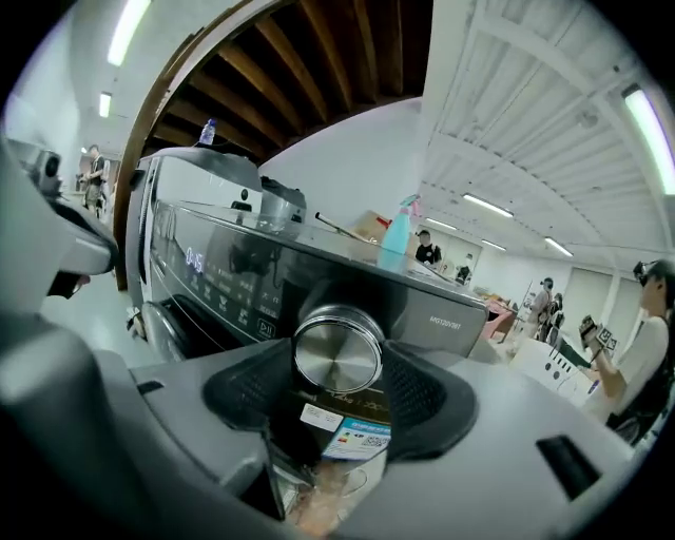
Which is nearer to us in this shot, the dark grey washing machine at 454,317 or the blue bottle at 396,237? The dark grey washing machine
Give the depth of the point at 343,211 relative to the camera. 1.555 metres
Which of the point at 407,218 and the point at 323,276 is the camera farther from? The point at 407,218
Estimate the distance from the camera to the point at 473,171. 2.074 metres
How far does the point at 367,201 lie from the point of view of this shot? 1.513 metres
